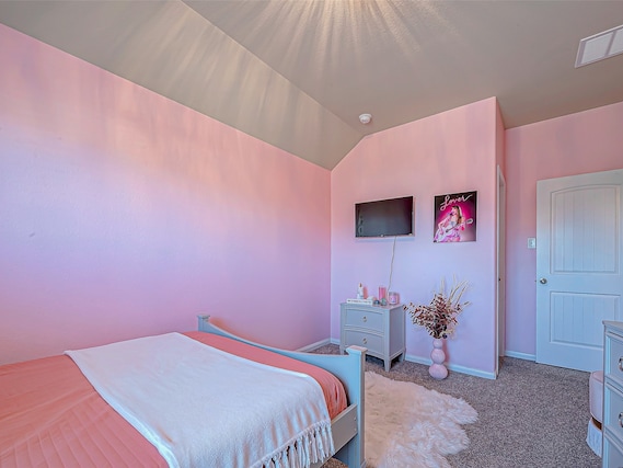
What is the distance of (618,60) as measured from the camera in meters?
2.26

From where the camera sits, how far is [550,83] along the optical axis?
2557 millimetres

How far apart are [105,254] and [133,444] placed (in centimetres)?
138

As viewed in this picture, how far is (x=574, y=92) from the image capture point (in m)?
2.69

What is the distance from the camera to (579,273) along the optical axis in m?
2.99

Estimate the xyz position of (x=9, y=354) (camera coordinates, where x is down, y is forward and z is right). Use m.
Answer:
(0.63, 1.50, -1.58)

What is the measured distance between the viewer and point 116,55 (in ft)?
6.01

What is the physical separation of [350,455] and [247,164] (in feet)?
7.76

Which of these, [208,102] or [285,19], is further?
[208,102]

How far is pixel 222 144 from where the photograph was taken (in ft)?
8.46

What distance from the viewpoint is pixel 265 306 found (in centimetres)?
293

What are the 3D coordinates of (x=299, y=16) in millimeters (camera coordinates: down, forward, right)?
(-1361, 1825, -78)

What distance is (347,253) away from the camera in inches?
147

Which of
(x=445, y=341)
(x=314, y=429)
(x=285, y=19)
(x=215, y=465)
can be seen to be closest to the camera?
(x=215, y=465)

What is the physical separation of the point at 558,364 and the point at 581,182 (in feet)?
6.09

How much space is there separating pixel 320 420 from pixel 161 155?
202 cm

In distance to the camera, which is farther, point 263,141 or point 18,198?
point 263,141

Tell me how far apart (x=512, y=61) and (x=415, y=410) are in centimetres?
272

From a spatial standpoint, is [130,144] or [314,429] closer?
[314,429]

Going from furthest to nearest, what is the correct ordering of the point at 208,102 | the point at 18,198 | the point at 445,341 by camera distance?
1. the point at 445,341
2. the point at 208,102
3. the point at 18,198

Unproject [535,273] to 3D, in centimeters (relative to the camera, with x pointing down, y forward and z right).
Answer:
(43, 323, 245)

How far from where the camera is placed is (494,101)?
2763 mm

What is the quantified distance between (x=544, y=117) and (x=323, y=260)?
288cm
